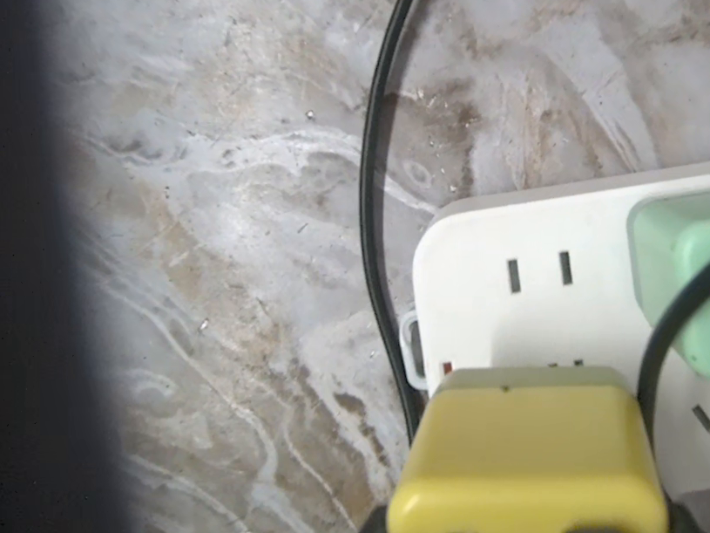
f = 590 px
[request] How far is the power strip located at (611, 245) from me, looking through this camera (cm)?
[reply] 12.9 centimeters
[request] the depth at point (135, 240) (cm)?
[reply] 19.5 centimeters
[request] Depth of point (706, 324) from the viewer (cm)?
[reply] 9.2 centimeters
[request] At what distance from the camera does the yellow charger located at (519, 462) appear (cm)?
[reply] 8.3 centimeters
[request] Which is the more distant of point (196, 358) and point (546, 91)?
[reply] point (196, 358)
[request] What's the depth of point (539, 146) in this frame (cm)?
[reply] 15.8 centimeters
